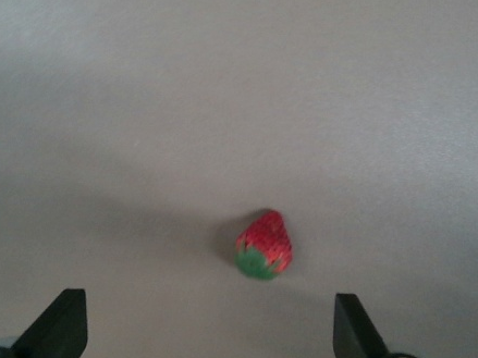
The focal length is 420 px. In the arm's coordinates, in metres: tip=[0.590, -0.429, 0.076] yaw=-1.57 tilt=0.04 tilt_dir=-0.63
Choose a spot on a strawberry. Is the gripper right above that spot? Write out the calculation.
Strawberry: at (262, 245)
Going straight down, the gripper lands at: (216, 257)
Error right in the image: about 0.025 m
Error up in the image: about 0.013 m
Image right, in the arm's axes = (cos(yaw), sin(yaw)) = (cos(-1.57), sin(-1.57)) = (0.001, -1.000)
Image up, in the arm's axes = (-sin(yaw), cos(yaw)) = (1.000, 0.001)
Move = error right * image right + error up * image up = 0.025 * (0.001, -1.000) + 0.013 * (1.000, 0.001) = (0.013, -0.025) m
New position = tip + move = (0.590, -0.429) + (0.013, -0.025) = (0.603, -0.454) m
Distance to move = sqrt(0.013^2 + (-0.025)^2) = 0.028 m
Lined up (within 0.02 m)? 0.028 >= 0.02, so no
